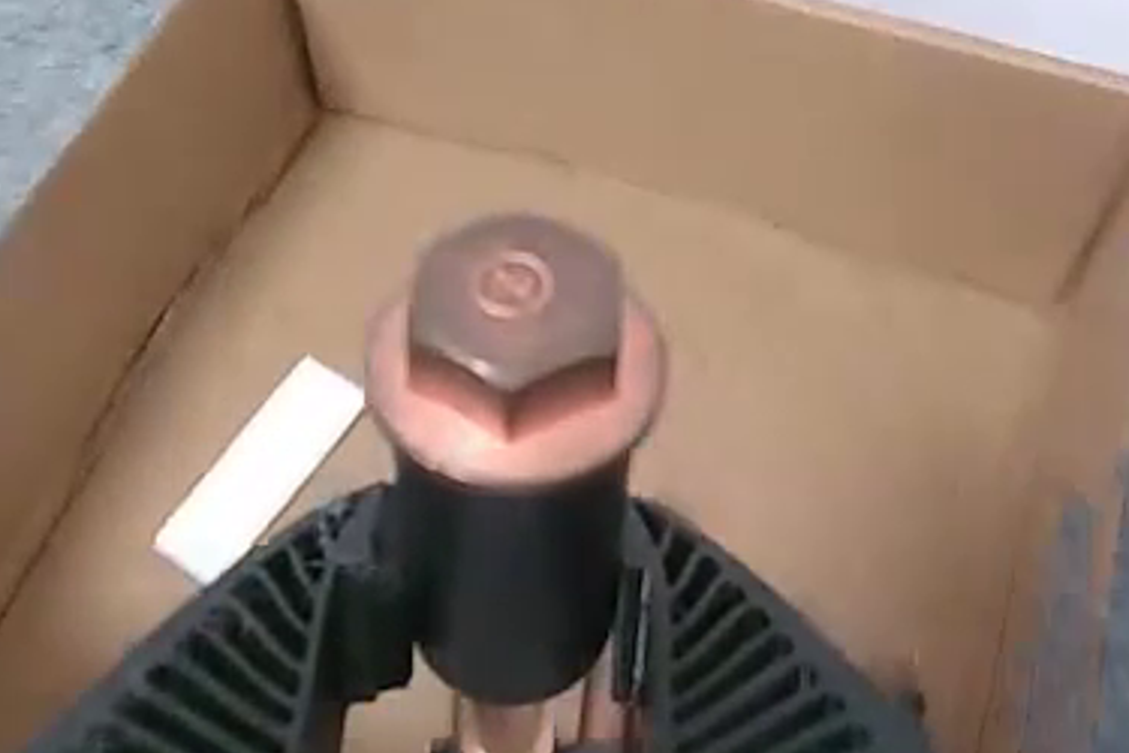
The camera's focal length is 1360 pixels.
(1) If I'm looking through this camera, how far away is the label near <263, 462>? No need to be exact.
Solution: about 28 centimetres
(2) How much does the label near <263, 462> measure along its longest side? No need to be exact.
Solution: about 5 centimetres
